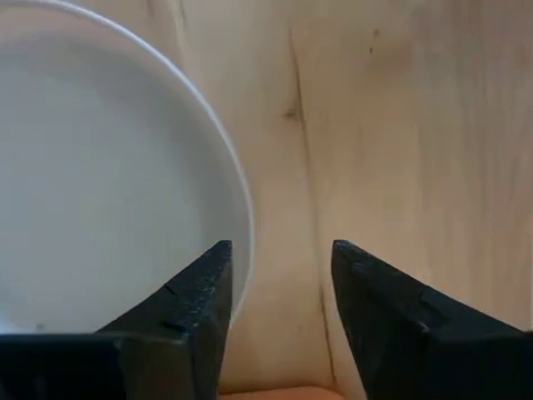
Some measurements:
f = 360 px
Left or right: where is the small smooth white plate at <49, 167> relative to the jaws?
Left.
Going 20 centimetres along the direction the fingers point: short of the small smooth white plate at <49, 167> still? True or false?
False.
